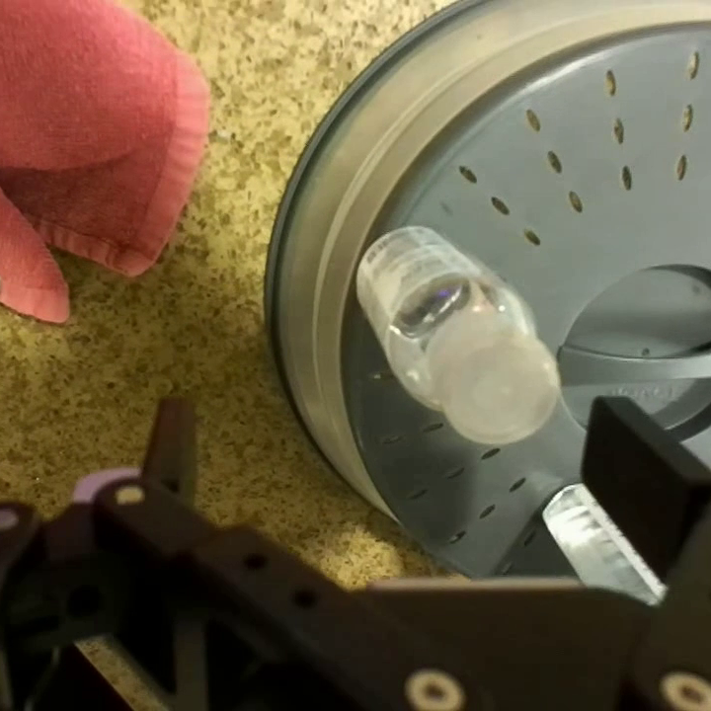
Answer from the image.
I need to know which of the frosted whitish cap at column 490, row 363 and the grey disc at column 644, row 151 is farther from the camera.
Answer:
The grey disc.
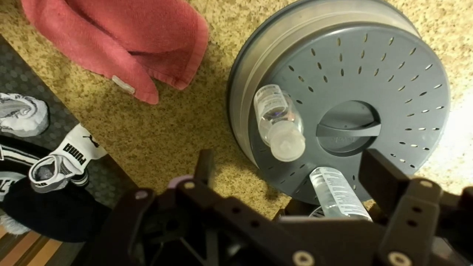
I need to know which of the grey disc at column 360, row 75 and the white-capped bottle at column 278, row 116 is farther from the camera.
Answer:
The grey disc.
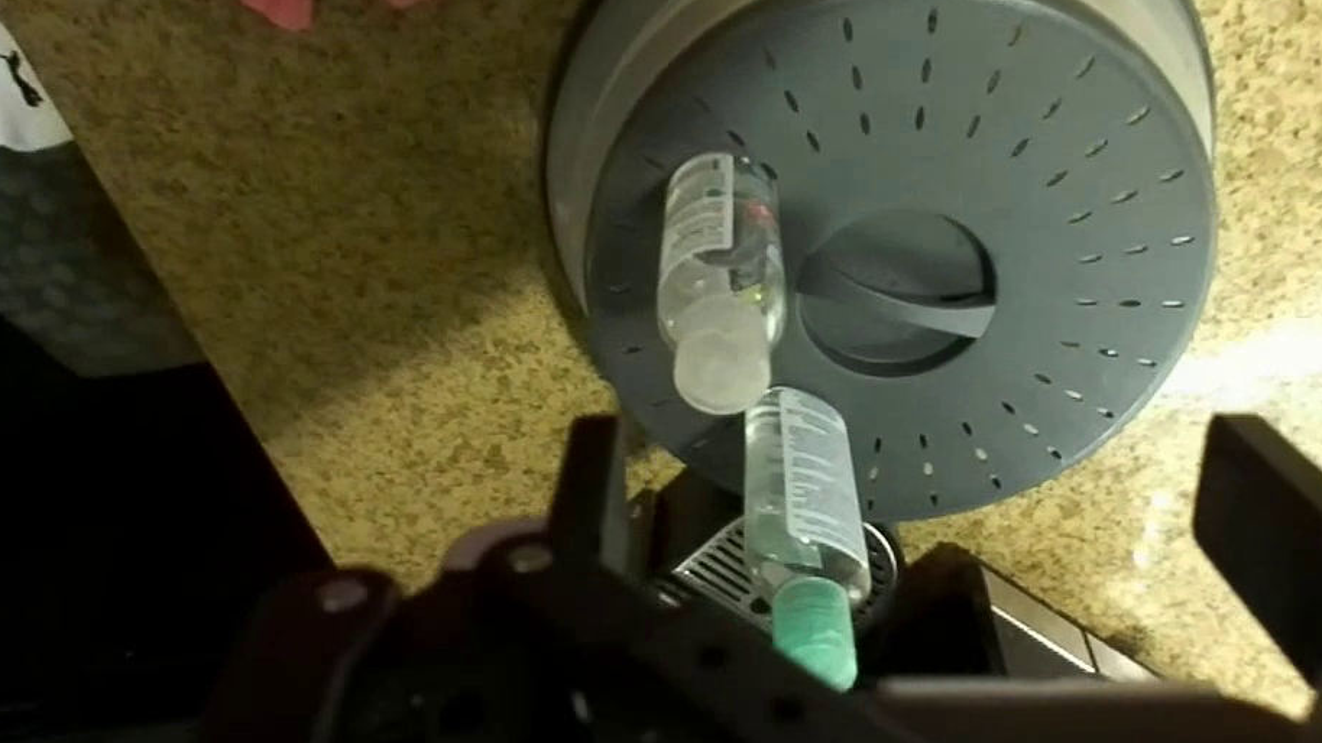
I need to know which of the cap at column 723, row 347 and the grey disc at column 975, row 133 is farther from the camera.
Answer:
The grey disc.
